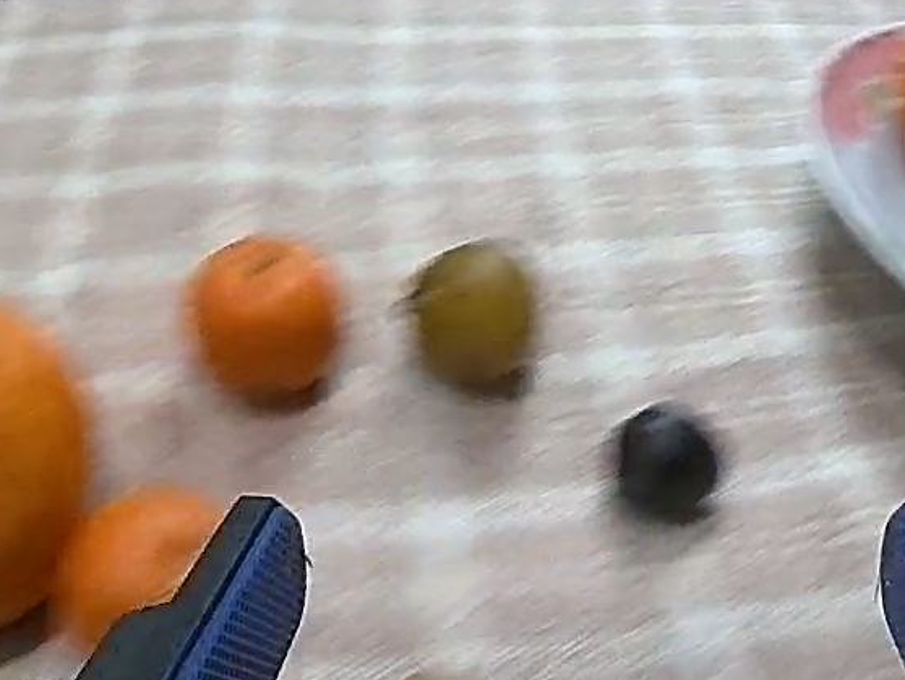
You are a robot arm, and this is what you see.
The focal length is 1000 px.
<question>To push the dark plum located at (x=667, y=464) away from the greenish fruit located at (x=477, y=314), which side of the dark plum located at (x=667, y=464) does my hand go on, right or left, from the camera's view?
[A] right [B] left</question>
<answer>B</answer>
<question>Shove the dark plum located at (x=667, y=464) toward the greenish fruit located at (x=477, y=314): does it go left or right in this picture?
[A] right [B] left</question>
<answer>B</answer>
